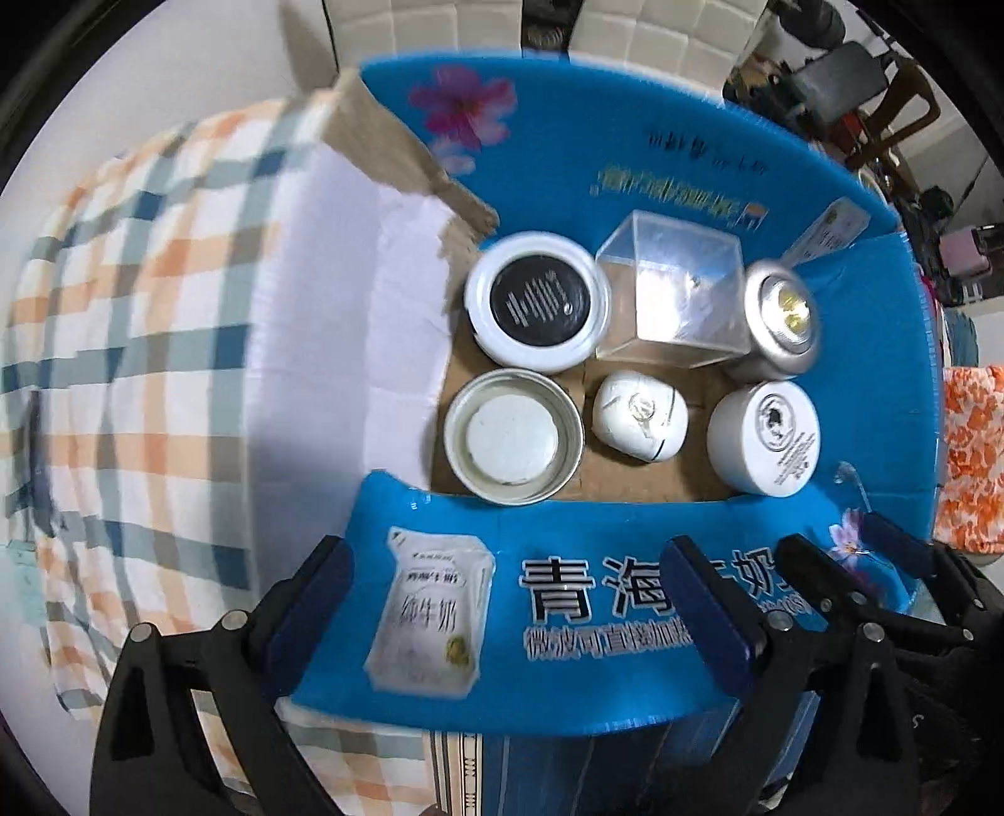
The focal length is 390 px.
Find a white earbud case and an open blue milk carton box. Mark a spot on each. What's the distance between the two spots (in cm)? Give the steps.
White earbud case: at (640, 413), depth ≈ 19.5 cm
Open blue milk carton box: at (628, 144), depth ≈ 13.9 cm
Gap in the image plane ≈ 12.7 cm
Depth gap = 19.5 - 13.9 = 5.6 cm
Distance = √(gap in the image plane² + depth gap²) = √(12.7² + 5.6²) = 13.9 cm
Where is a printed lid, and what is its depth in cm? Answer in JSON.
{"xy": [766, 436], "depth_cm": 17.7}
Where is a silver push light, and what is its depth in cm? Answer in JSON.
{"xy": [780, 316], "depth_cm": 16.0}
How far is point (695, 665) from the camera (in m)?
0.119
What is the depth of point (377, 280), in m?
0.160
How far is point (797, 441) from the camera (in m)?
0.177
